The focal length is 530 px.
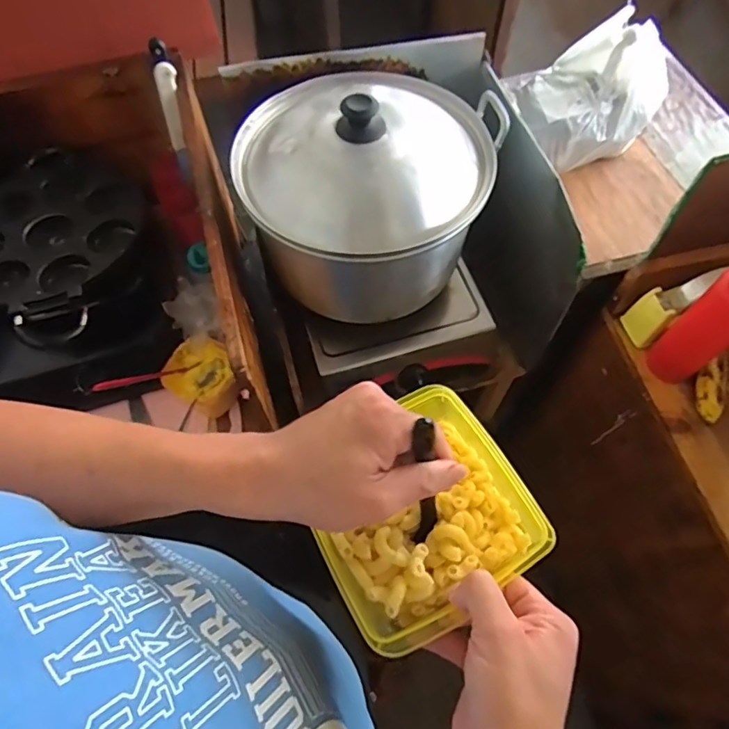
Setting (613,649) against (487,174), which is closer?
(487,174)

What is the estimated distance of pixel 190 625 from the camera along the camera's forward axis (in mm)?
307

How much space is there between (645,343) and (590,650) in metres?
0.689

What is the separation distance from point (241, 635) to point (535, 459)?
2.967 ft

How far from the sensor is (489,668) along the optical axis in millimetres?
283

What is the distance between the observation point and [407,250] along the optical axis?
58.9cm

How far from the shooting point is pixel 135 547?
13.36 inches

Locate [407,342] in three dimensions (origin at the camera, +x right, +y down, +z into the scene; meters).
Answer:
(0.066, -0.033, 0.805)

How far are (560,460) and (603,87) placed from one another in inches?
26.66

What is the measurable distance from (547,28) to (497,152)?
165.1cm

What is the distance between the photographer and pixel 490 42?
5.489ft

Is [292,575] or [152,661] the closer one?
[152,661]

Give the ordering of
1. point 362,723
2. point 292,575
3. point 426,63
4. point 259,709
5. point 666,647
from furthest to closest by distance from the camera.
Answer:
point 666,647 → point 426,63 → point 292,575 → point 362,723 → point 259,709

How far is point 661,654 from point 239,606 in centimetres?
81.9

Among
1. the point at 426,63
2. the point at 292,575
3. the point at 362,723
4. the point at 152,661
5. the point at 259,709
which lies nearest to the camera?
the point at 152,661

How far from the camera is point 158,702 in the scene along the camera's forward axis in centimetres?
24.8

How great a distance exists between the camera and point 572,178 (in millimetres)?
1004

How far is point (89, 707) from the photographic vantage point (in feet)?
0.718

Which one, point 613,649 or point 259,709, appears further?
point 613,649

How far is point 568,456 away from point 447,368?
37.3cm

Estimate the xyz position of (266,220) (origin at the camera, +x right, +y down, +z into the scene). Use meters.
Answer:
(-0.117, -0.170, 0.632)

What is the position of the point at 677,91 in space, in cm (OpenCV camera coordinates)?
(65.4, -57.1, 111.3)

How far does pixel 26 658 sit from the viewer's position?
0.686 feet
